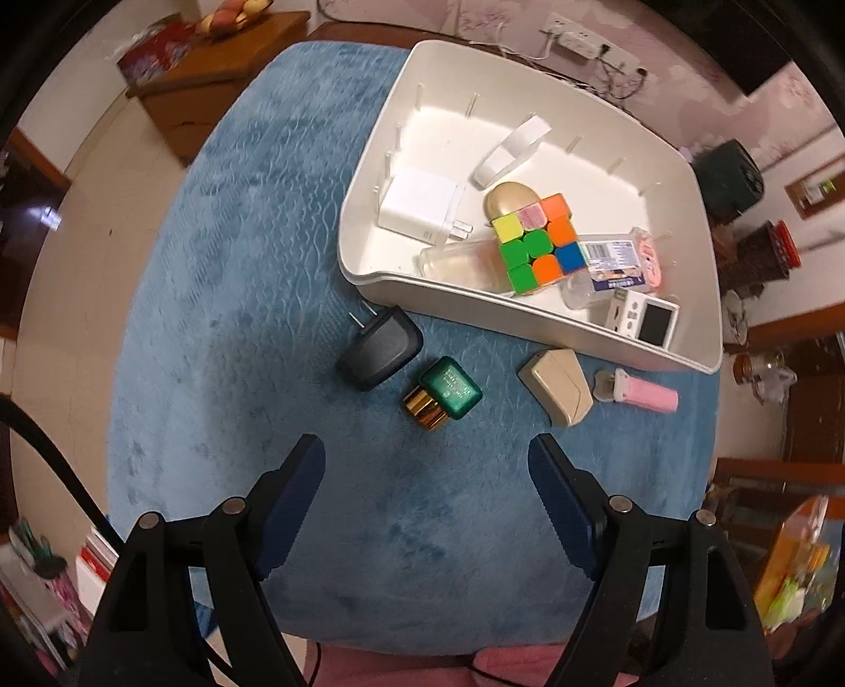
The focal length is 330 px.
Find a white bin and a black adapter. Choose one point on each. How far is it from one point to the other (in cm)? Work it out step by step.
White bin: at (453, 103), depth ≈ 25.9 cm
Black adapter: at (388, 342), depth ≈ 21.3 cm
Difference in the image plane ≈ 25.3 cm
Depth difference = 25.9 - 21.3 = 4.6 cm
Distance = √(difference in the image plane² + depth difference²) = √(25.3² + 4.6²) = 25.7 cm
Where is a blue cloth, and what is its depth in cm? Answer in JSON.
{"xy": [426, 545], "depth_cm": 22.1}
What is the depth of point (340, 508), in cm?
21.5
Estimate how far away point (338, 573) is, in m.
0.207
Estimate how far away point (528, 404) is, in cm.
24.7
